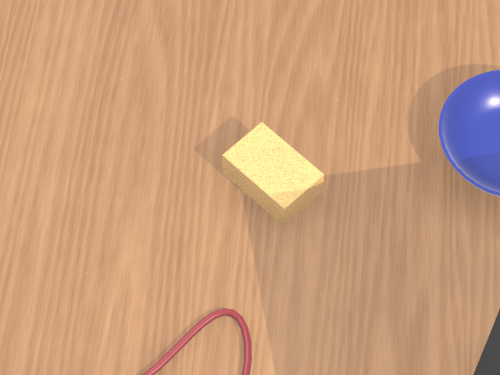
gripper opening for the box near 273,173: 5.4 cm
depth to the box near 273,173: 112.2 cm
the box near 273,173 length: 7.8 cm
